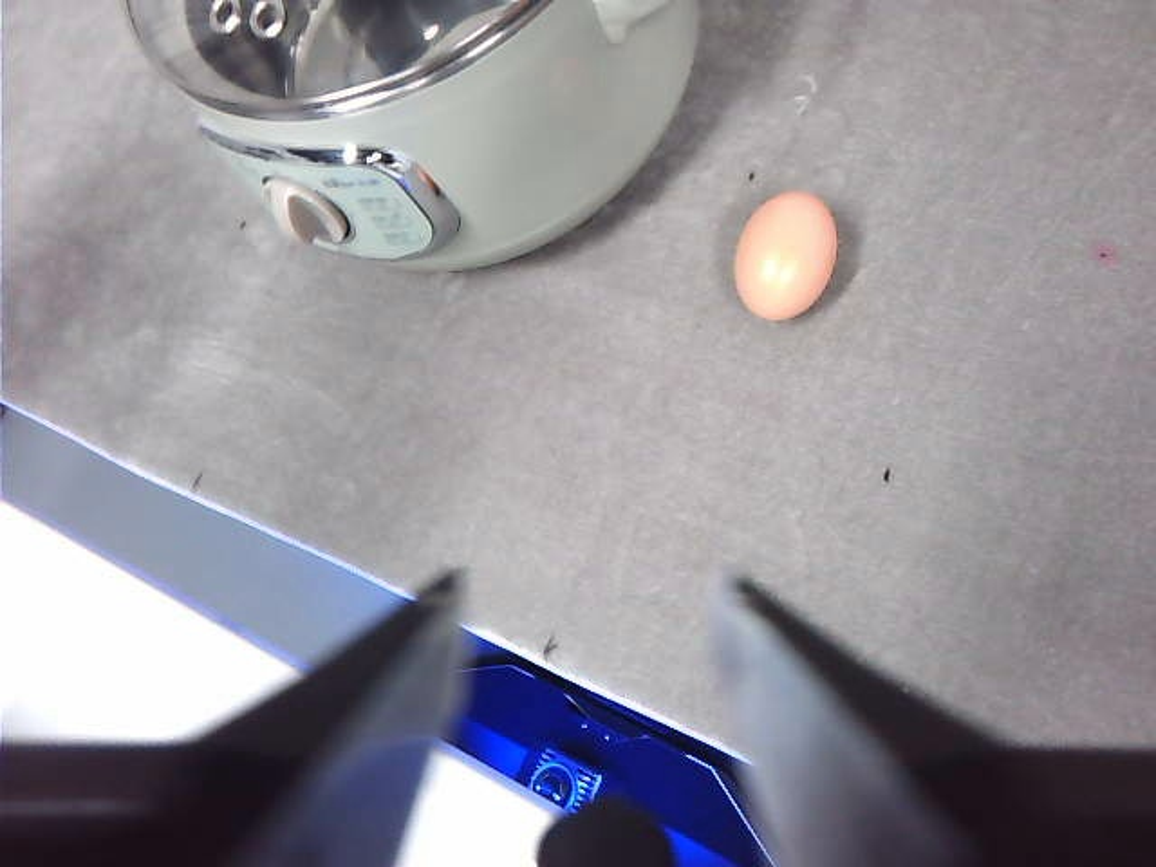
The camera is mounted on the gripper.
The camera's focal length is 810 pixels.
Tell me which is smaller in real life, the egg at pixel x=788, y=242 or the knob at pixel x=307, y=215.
The knob.

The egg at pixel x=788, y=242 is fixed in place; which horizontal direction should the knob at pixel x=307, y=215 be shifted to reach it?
Right.

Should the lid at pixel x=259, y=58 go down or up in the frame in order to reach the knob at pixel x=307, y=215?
Down.

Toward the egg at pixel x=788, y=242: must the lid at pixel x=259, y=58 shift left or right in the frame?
Right.

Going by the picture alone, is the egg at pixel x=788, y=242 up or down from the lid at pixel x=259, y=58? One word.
Down.

